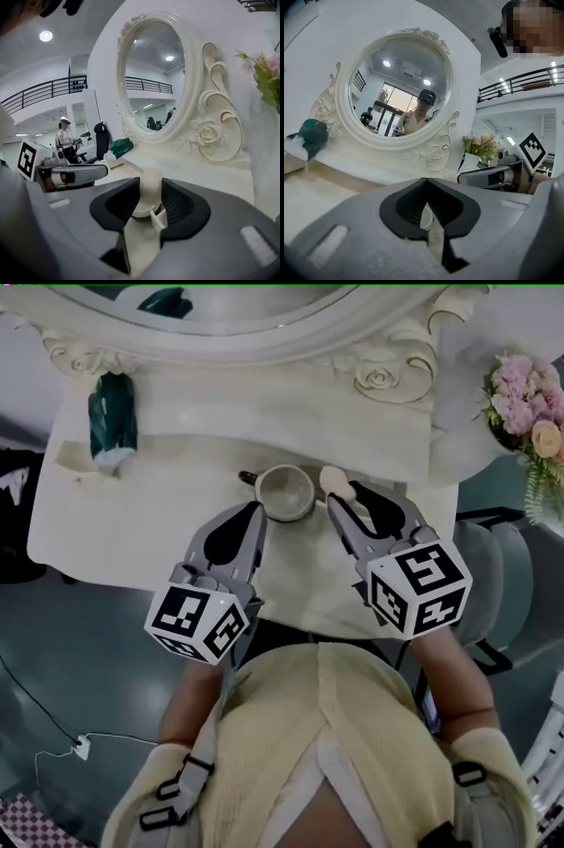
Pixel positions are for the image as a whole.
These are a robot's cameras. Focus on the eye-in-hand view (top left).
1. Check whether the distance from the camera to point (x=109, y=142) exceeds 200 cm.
Nope.
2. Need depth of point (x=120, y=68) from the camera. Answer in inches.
Looks like 17.4 in.
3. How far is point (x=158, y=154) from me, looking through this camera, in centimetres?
About 35.5 cm.
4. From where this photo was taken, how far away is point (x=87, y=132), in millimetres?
It's roughly 2492 mm from the lens.
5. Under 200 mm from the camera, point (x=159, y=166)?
Nope.
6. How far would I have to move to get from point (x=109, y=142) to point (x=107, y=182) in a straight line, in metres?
Roughly 0.973 m.
